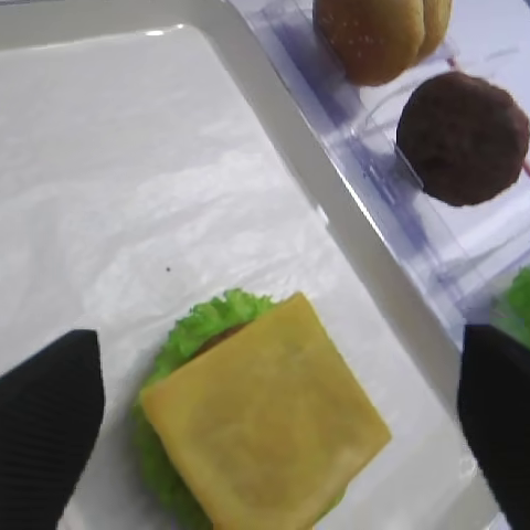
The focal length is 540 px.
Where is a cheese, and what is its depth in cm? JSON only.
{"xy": [268, 425], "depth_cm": 22.7}
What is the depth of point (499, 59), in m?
0.521
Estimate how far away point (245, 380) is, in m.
0.230
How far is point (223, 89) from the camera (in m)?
0.349
